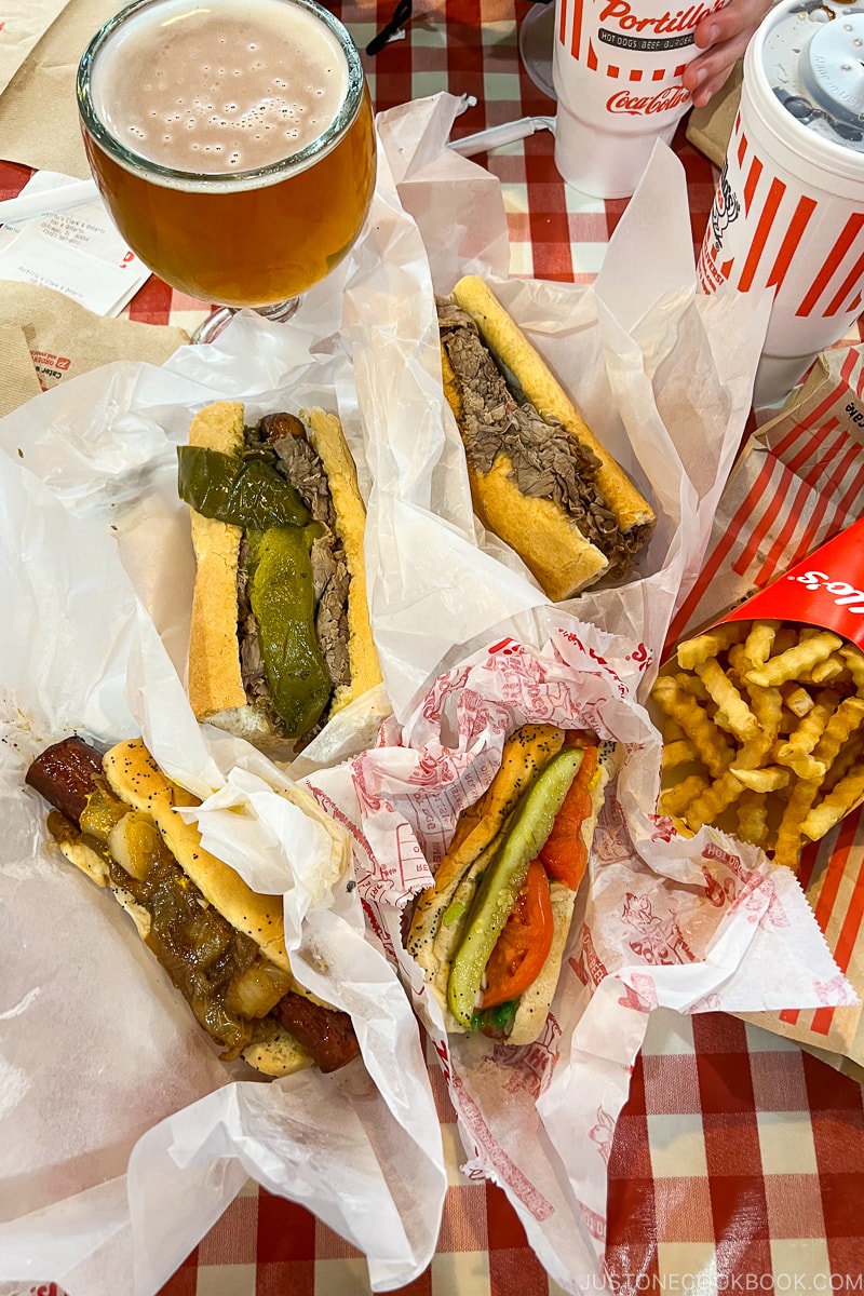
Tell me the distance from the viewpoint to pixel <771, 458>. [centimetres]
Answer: Its depth is about 66.5 cm.
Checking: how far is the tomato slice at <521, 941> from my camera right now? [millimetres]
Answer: Around 576 mm.
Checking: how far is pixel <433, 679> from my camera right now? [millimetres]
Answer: 605 mm from the camera.
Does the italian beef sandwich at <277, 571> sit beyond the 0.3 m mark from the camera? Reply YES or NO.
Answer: YES
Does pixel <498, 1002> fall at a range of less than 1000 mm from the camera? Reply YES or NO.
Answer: YES
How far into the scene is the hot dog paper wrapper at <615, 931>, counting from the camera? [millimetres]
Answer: Roughly 593 mm.
